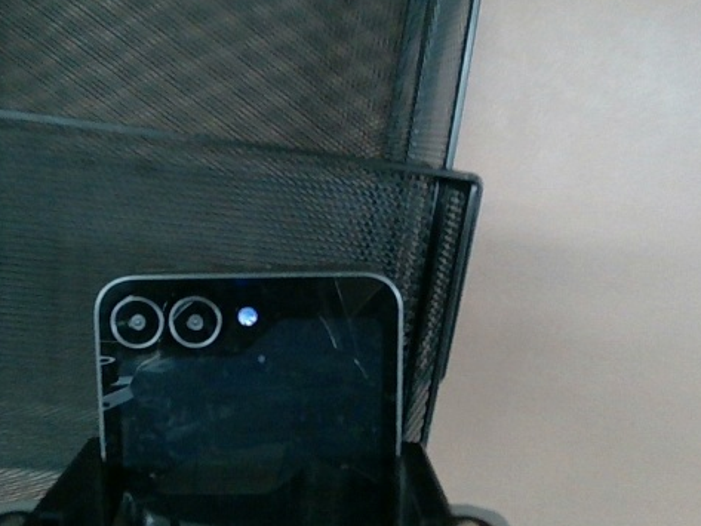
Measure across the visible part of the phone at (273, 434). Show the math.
Real span ≈ 7.5 cm
Opposite edges: (101, 438), (399, 432)
Apparent span = √((399 − 101)² + (438 − 432)²) = 298 px
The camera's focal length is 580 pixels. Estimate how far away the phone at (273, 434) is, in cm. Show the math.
Depth = focal length × real span / apparent span = 580 × 7.5 / 298 = 14.6 cm
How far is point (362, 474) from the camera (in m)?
0.147
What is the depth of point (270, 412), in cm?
14.5
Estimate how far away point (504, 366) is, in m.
0.389
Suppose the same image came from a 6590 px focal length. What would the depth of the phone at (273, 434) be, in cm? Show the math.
Depth = focal length × real span / apparent span = 6590 × 7.5 / 298 = 165.9 cm
